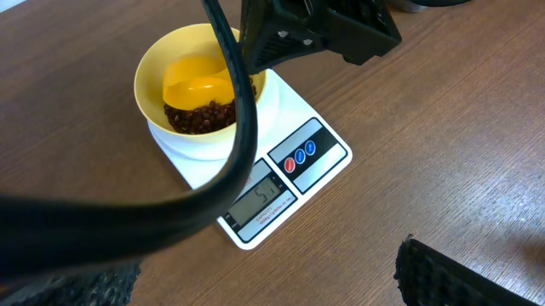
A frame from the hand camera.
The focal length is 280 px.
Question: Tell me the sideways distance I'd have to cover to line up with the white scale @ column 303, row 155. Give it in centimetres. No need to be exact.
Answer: right 3

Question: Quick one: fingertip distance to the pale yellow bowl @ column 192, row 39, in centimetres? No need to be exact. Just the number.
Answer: 24

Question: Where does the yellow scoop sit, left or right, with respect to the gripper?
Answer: left

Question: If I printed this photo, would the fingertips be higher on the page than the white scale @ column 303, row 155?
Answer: No.

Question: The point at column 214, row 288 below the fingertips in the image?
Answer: Yes.

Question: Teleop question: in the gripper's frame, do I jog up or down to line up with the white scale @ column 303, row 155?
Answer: down

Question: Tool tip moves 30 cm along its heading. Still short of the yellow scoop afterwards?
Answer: No.

